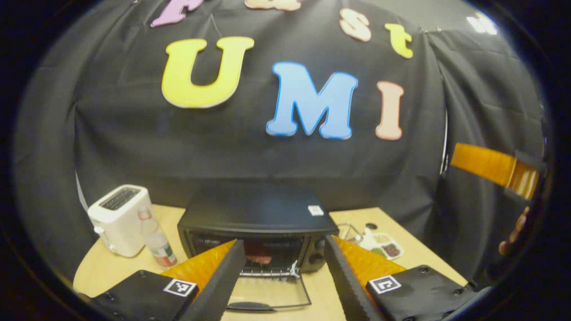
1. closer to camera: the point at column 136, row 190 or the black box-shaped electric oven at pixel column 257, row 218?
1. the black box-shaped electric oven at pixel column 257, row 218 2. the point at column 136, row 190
1.
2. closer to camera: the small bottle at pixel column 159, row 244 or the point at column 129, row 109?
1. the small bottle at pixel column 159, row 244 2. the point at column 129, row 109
1.
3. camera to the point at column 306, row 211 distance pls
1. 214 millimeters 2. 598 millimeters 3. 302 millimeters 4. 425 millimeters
4.
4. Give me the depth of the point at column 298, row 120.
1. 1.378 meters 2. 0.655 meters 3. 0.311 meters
2.
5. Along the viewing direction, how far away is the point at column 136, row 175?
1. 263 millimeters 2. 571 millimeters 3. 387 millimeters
2.
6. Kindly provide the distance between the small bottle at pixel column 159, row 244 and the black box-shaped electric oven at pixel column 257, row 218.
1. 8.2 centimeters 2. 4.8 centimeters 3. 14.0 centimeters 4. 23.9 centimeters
4.
